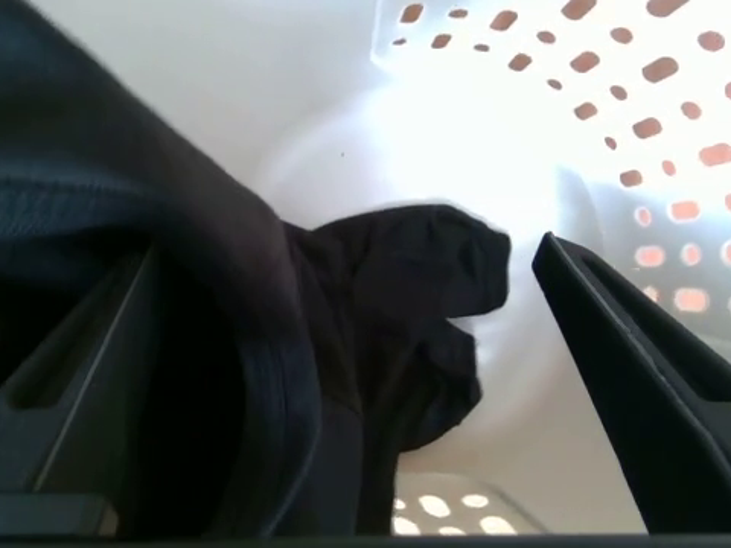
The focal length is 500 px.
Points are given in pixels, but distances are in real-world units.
distance between pixel (520, 166) and pixel (223, 131):
25.7 centimeters.
distance from camera to pixel (223, 131):
41.4 centimeters.
pixel (520, 166)/pixel (396, 52) closer to camera:
Pixel (396, 52).
pixel (614, 70) depth:
34.3 centimeters.
real distance pixel (640, 79) to pixel (396, 52):
16.5 centimeters.
